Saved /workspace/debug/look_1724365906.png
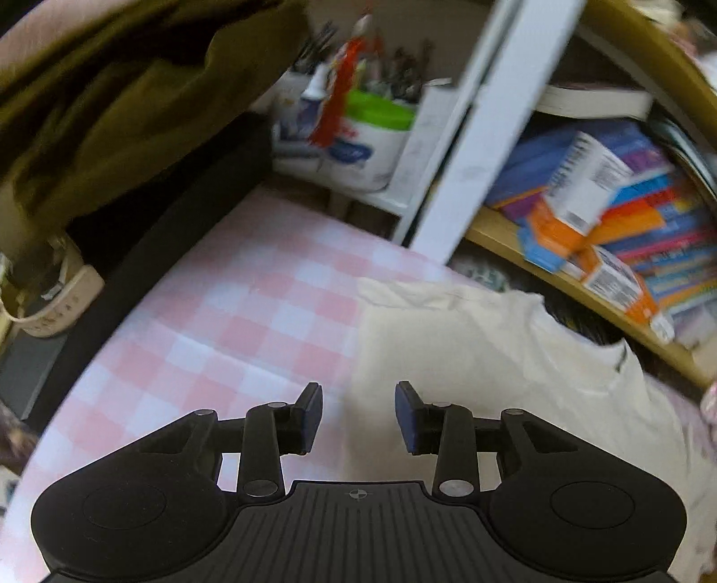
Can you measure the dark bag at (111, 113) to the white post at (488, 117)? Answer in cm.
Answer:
Looks like 27.4 cm.
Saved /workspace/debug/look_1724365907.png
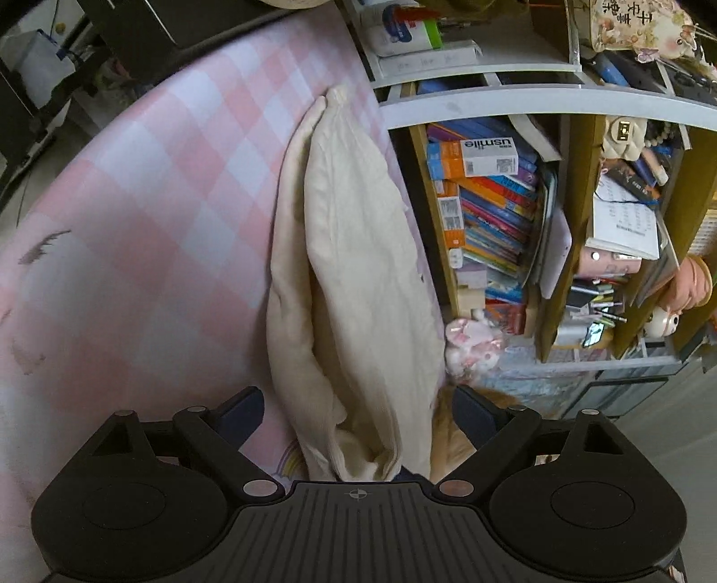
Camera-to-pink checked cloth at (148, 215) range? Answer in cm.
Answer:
10.8 cm, roughly.
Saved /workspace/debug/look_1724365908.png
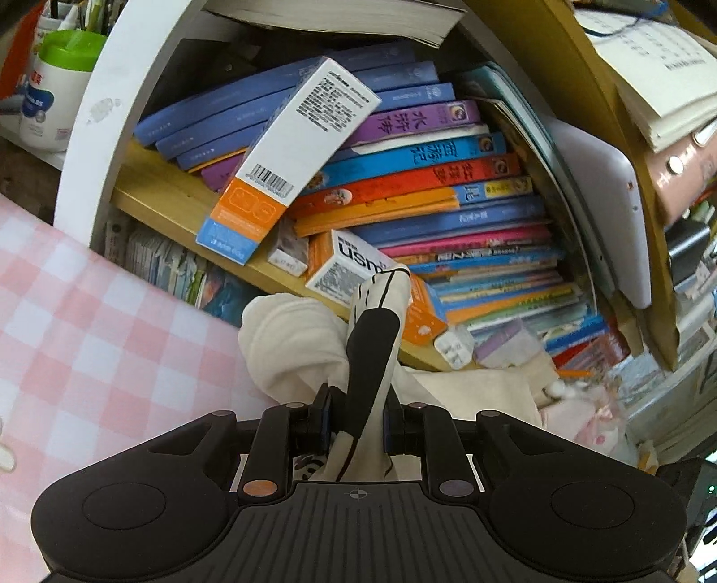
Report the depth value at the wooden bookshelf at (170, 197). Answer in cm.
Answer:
Its depth is about 21.1 cm.
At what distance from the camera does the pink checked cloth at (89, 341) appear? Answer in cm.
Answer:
14.7 cm.
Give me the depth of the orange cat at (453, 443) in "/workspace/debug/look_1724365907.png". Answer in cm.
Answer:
The camera is 66.7 cm from the orange cat at (453, 443) in "/workspace/debug/look_1724365907.png".
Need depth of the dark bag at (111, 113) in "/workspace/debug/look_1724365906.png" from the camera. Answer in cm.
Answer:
The dark bag at (111, 113) in "/workspace/debug/look_1724365906.png" sits about 11.1 cm away.
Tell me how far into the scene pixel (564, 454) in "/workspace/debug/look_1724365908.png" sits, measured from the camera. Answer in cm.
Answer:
It's about 6.4 cm away.
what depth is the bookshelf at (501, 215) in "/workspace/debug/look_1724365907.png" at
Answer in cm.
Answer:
About 64.0 cm.
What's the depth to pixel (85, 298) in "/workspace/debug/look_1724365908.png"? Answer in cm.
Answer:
That's 15.8 cm.
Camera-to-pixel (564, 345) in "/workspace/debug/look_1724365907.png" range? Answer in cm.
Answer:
Looks like 88.7 cm.
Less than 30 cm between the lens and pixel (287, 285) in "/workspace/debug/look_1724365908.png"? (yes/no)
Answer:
yes
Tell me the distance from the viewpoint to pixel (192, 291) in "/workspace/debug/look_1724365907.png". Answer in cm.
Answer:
About 13.1 cm from the camera.
